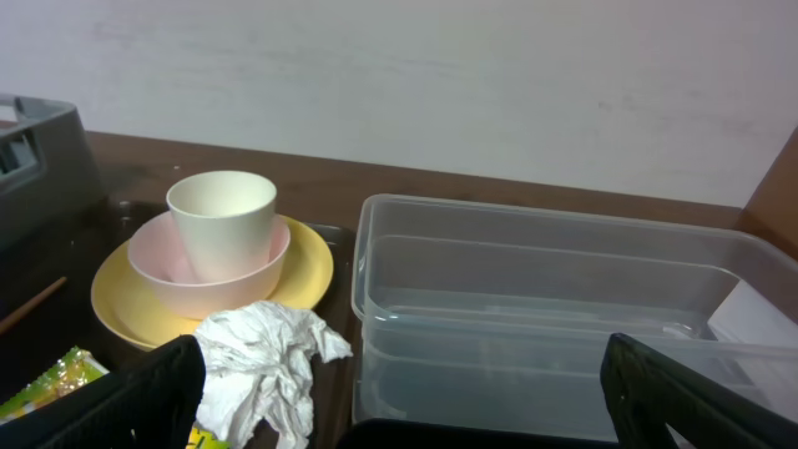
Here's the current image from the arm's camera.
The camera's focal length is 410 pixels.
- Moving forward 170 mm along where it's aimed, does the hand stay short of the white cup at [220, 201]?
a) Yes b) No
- a
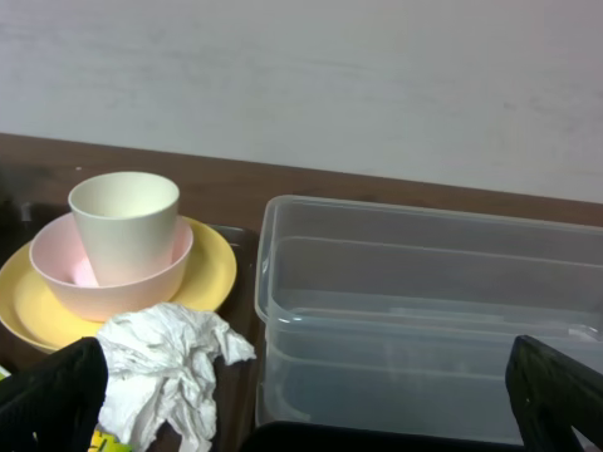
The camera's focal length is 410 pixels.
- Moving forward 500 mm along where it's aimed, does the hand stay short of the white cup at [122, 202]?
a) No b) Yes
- a
